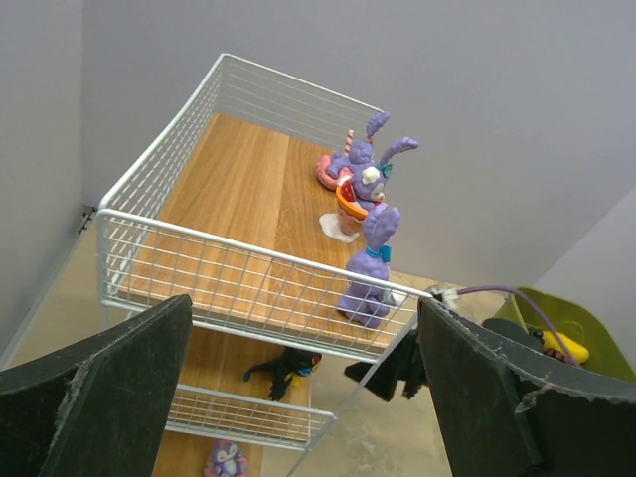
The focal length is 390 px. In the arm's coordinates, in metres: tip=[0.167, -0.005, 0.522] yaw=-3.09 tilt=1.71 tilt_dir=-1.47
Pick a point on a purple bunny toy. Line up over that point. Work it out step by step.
Purple bunny toy: at (361, 154)
Where the gripper would land: (247, 414)
Error right in the picture ≈ 0.070 m
Error up in the picture ≈ 0.266 m
Picture right, in the arm's axes = (cos(yaw), sin(yaw)) = (cos(-3.09), sin(-3.09)) = (-0.999, -0.052)
Picture up, in the arm's axes = (-sin(yaw), cos(yaw)) = (0.052, -0.999)
Move = error right * picture right + error up * picture up = 0.070 * (-0.999, -0.052) + 0.266 * (0.052, -0.999) = (-0.056, -0.269) m
Target = tip + move = (0.167, -0.005) + (-0.056, -0.269) = (0.111, -0.274) m
Distance to move = sqrt((-0.056)^2 + (-0.269)^2) = 0.275 m
Lined up before moving (within 0.02 m)? 0.275 >= 0.02, so no
